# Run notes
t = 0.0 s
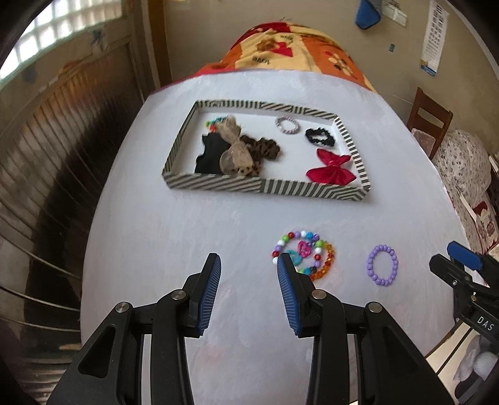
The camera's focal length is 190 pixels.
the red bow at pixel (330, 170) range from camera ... 12 in.
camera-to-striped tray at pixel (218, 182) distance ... 11 in.
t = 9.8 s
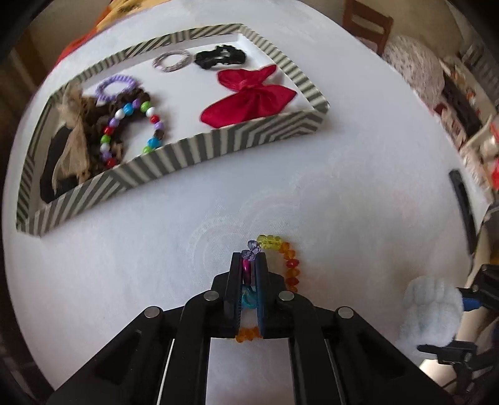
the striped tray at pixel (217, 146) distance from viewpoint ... 5 in.
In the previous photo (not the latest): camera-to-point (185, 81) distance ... 16 in.
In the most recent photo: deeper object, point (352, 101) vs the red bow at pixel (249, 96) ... Point (352, 101).
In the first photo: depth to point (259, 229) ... 10 in.
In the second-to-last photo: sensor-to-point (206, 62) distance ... 25 in.
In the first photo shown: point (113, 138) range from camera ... 17 in.
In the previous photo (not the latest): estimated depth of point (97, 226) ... 9 in.
